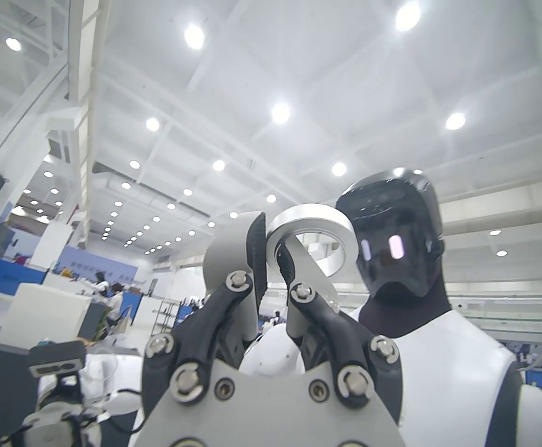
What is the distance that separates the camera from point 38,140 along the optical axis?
4.296m

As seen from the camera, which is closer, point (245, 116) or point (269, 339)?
point (269, 339)

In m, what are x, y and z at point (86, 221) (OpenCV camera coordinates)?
(-6.087, -0.065, 7.121)

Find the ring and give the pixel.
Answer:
[311,240]

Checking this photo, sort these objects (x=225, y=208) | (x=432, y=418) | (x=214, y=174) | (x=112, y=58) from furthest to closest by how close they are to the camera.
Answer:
1. (x=225, y=208)
2. (x=214, y=174)
3. (x=112, y=58)
4. (x=432, y=418)

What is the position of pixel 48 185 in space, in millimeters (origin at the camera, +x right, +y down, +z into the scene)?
(-7042, -1218, 6694)

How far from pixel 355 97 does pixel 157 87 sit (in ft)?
13.525

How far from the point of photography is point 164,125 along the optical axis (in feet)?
18.416

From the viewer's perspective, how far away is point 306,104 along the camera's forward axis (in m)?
4.721

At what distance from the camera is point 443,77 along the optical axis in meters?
3.868

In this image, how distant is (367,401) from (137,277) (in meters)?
8.243

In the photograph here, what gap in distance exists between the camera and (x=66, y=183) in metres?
6.783

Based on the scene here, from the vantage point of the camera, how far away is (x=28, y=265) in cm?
531.4

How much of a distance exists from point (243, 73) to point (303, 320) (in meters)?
5.298

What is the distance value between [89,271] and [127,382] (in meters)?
7.800

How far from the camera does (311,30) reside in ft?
12.332

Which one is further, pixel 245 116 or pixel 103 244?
pixel 103 244

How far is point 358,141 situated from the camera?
5137 millimetres
